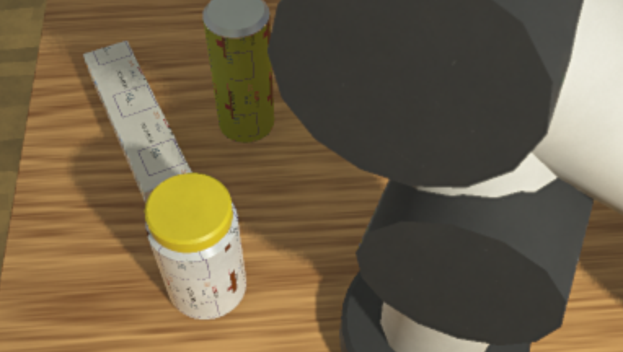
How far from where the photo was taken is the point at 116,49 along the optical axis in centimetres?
65.9

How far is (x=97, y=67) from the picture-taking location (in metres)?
0.644

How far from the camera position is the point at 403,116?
0.263m

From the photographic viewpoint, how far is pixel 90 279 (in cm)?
54.9

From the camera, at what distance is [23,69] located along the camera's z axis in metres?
1.613

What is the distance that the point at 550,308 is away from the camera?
320mm

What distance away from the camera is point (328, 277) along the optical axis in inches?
21.82

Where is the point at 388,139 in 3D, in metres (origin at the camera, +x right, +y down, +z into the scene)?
(0.031, -0.014, 0.276)

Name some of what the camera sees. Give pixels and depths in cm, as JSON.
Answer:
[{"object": "can", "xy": [240, 64], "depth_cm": 55.6}, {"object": "jar", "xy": [196, 245], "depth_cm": 43.9}]

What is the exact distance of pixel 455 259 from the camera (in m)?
0.321
